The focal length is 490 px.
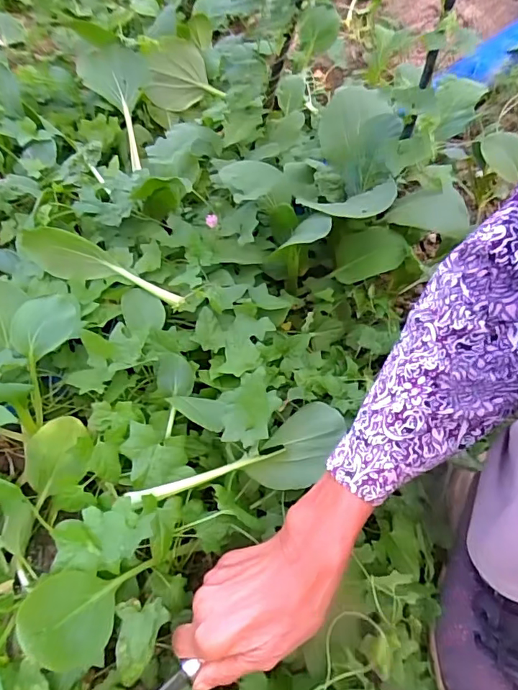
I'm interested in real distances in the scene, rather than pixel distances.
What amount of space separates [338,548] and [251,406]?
0.121m

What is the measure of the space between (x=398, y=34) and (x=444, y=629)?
84.3 centimetres

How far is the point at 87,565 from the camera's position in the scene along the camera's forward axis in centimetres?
32.1

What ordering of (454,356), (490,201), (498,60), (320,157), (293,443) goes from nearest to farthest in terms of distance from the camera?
1. (454,356)
2. (293,443)
3. (320,157)
4. (490,201)
5. (498,60)

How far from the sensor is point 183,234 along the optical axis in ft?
1.486

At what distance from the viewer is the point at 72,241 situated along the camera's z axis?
43.6cm

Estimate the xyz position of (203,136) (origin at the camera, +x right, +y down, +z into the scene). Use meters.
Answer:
(-0.062, -0.235, 0.547)

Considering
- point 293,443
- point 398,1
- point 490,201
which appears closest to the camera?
point 293,443

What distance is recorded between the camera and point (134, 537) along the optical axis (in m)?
0.311

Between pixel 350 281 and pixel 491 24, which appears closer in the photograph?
pixel 350 281

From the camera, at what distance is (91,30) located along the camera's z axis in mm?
643

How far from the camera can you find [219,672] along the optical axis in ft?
0.980

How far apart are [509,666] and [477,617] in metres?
0.034

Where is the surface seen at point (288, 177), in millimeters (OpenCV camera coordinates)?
(29, -166, 484)

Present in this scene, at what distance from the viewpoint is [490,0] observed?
0.969m

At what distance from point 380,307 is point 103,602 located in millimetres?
325

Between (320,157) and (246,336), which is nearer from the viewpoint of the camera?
(246,336)

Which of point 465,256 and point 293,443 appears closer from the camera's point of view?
point 465,256

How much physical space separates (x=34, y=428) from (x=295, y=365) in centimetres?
22.7

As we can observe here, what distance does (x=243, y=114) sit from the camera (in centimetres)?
51.1

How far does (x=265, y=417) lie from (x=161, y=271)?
0.181 m

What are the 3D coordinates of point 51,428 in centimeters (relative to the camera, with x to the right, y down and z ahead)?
(-16.6, 6.6, 38.9)

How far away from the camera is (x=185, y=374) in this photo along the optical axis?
15.88 inches
